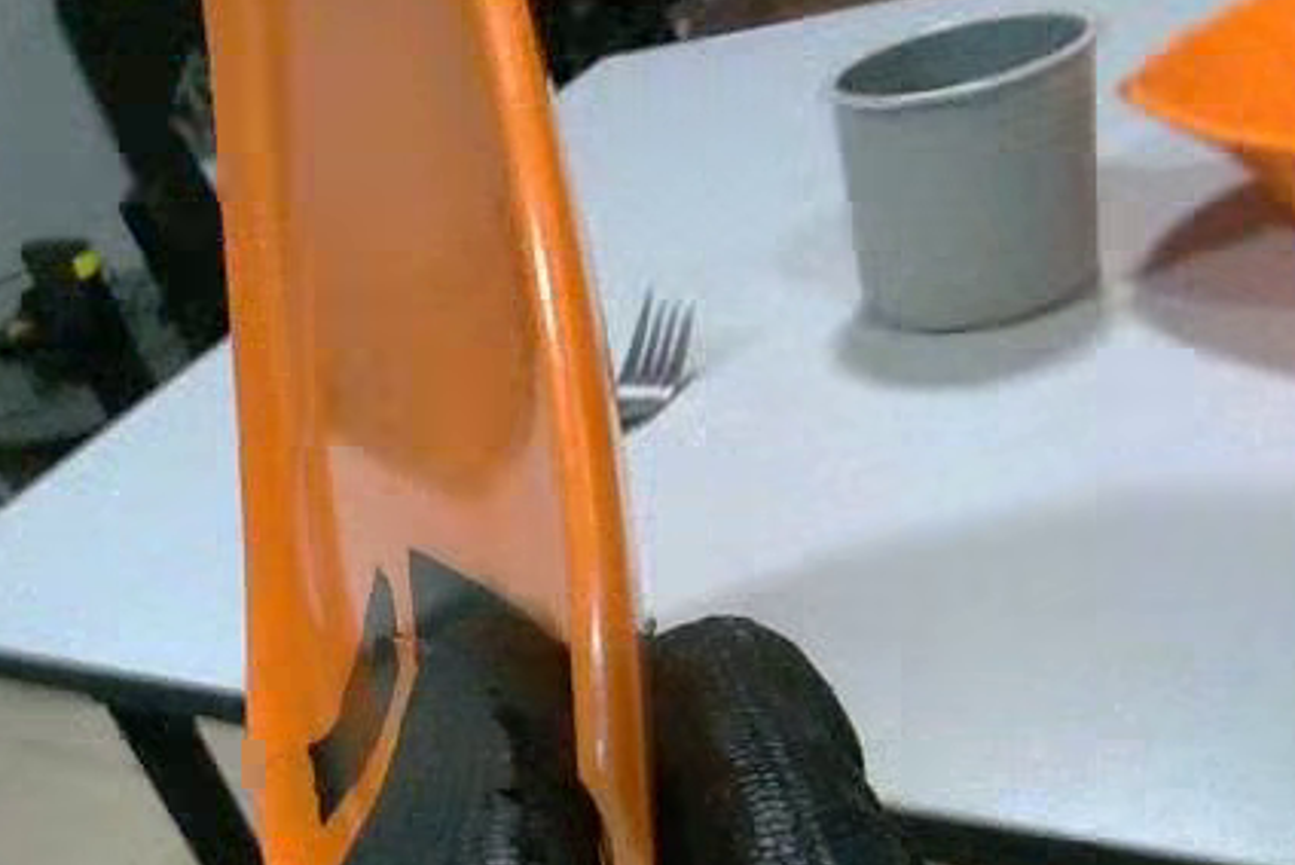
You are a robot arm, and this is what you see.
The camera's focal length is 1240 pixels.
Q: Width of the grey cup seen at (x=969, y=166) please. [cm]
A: 7.7 cm
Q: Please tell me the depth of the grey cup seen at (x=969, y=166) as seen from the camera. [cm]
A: 39.0 cm
